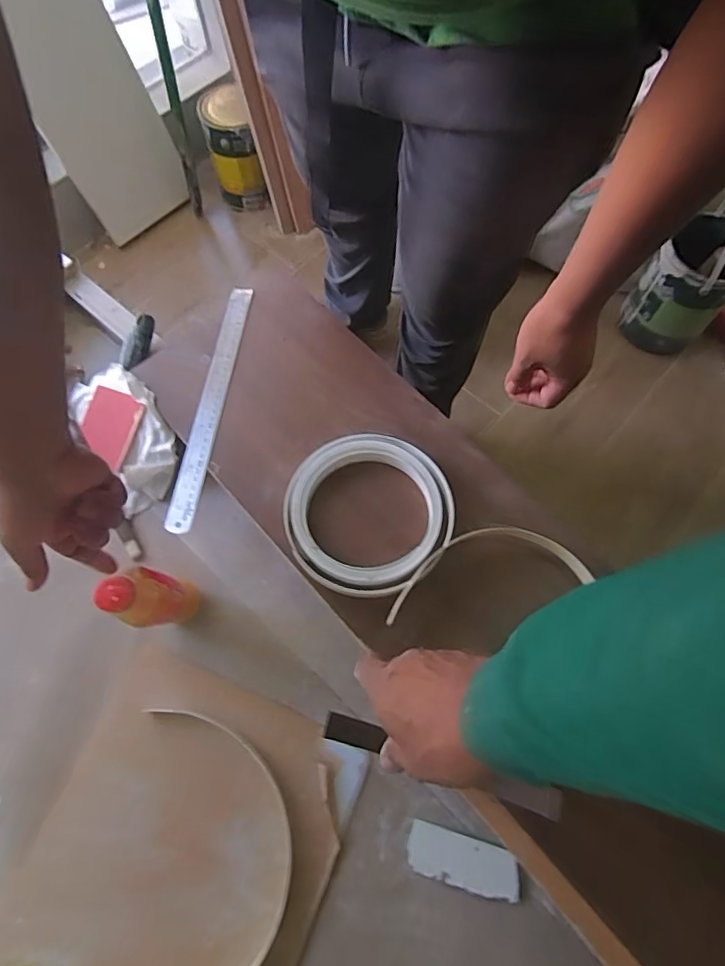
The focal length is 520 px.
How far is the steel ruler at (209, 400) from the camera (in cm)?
62.9
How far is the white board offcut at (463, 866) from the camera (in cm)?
49.5
